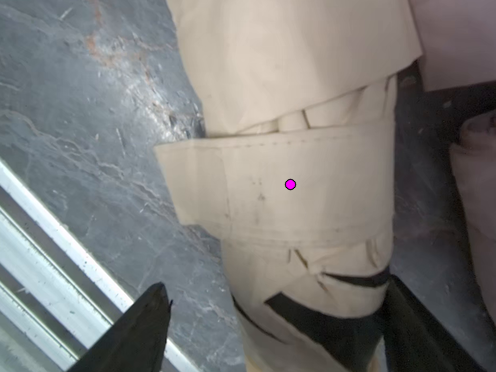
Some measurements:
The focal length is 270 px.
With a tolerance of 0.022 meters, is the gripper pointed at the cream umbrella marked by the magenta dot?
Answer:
No.
